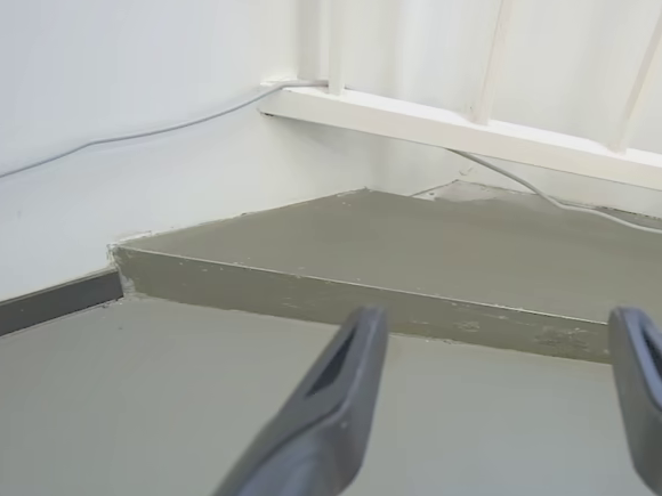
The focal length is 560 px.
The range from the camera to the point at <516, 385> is 27.0 inches.
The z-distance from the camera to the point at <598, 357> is 28.1 inches.
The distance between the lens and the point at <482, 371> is 27.7 inches.
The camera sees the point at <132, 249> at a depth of 30.0 inches.
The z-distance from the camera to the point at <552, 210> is 36.4 inches.
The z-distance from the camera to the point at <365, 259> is 30.5 inches.
